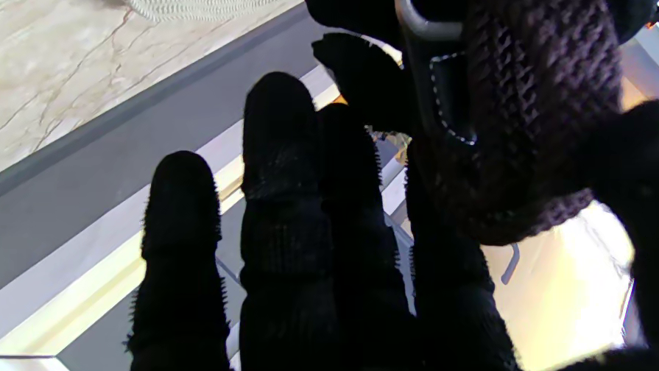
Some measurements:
<question>The point at (x=135, y=221): how much farther than the point at (x=484, y=292)? [cm]</question>
<answer>28.1</answer>
<question>What is the true 3D distance from the point at (x=457, y=200) to the point at (x=586, y=280)? [cm]</question>
<answer>58.4</answer>
<question>Which of these two is further from the camera: the point at (x=499, y=230), the point at (x=586, y=280)?</question>
<answer>point at (x=586, y=280)</answer>
<question>Given the point at (x=462, y=194) and the point at (x=276, y=55), return the one farther from the camera.</question>
<answer>point at (x=276, y=55)</answer>
